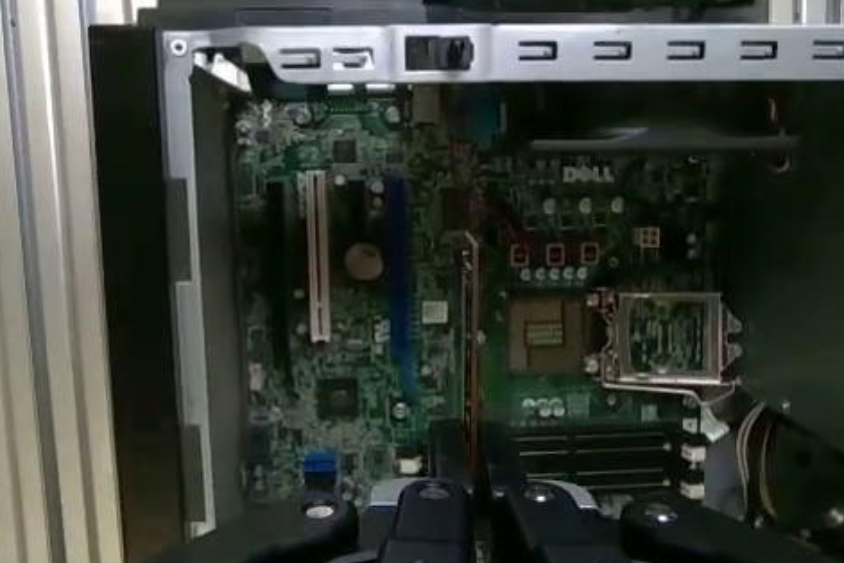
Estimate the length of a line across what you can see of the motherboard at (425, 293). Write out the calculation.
Physical size ≈ 25.0 cm
Endpoints: (242, 301), (713, 282)
Apparent size = √((713 - 242)² + (301 - 282)²) = 471 px
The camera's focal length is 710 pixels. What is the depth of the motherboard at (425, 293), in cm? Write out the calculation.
Depth = focal length · physical size / apparent size = 710 · 25.0 / 471 = 37.7 cm
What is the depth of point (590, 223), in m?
0.373
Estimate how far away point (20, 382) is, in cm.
38.1
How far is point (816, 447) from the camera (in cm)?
40.1
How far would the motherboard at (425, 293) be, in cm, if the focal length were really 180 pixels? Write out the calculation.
Depth = focal length · physical size / apparent size = 180 · 25.0 / 471 = 9.6 cm
